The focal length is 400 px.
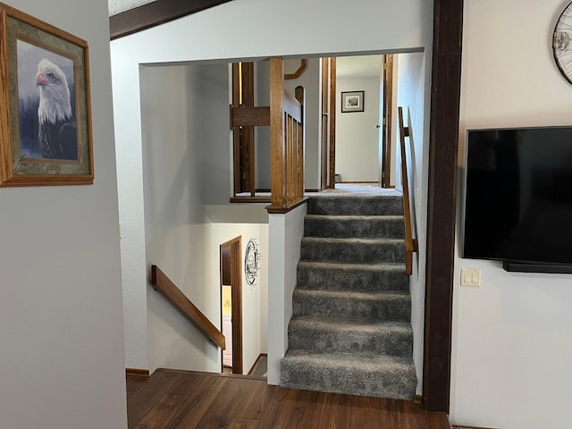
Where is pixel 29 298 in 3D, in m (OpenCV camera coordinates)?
(-0.83, 0.27, 1.30)

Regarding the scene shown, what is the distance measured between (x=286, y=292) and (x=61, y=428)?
174 cm

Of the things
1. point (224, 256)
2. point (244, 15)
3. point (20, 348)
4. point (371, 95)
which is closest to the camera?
point (20, 348)

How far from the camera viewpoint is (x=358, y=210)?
409 centimetres

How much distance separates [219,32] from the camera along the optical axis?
2709 millimetres

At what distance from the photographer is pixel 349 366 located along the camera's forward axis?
2.75 metres

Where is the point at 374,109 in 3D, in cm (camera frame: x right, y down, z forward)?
(177, -211, 804)

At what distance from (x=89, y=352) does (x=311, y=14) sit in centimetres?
230

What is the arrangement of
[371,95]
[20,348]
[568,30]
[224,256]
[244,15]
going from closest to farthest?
1. [20,348]
2. [568,30]
3. [244,15]
4. [224,256]
5. [371,95]

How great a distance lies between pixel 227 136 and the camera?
422 cm

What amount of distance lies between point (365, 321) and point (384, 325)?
0.16m

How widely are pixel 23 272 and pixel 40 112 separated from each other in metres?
0.53

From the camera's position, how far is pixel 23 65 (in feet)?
4.12

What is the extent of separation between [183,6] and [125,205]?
146 cm

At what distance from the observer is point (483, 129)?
89.2 inches

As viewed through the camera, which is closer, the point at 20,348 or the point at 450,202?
the point at 20,348

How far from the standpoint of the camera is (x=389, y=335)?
2926mm

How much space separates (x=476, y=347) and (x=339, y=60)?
5731mm

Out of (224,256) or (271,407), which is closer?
(271,407)

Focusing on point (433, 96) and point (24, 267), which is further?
point (433, 96)

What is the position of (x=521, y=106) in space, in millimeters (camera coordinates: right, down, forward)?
(1368, -625, 2322)

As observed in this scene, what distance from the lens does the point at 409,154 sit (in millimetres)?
3443

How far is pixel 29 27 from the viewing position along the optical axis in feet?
4.22
